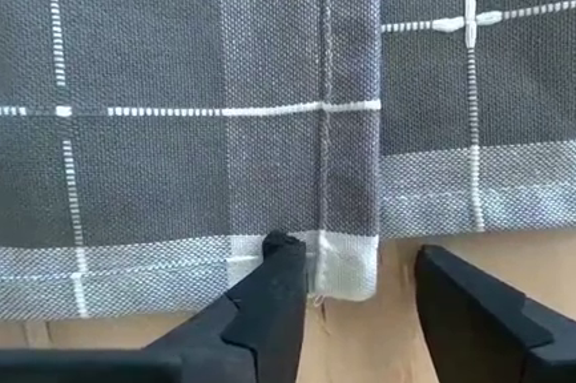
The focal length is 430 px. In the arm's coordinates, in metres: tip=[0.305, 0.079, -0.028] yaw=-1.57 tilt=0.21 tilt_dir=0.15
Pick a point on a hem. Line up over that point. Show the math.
Hem: pixel (350, 265)
Spot straight below the gripper: (375, 266)
Gap right in the image ≈ -0.006 m
Gap up in the image ≈ 0.002 m
Image right, in the arm's axes = (cos(yaw), sin(yaw)) = (cos(-1.57), sin(-1.57)) = (0.001, -1.000)
Image up, in the arm's axes = (-sin(yaw), cos(yaw)) = (1.000, 0.001)
Move = gap right × image right + gap up × image up = -0.006 × (0.001, -1.000) + 0.002 × (1.000, 0.001) = (0.002, 0.006) m
Target = tip + move = (0.305, 0.079) + (0.002, 0.006) = (0.307, 0.085) m
Distance to move = √(0.002² + 0.006²) = 0.006 m
Lined up before moving (within 0.02 m)? 0.006 < 0.02, so yes
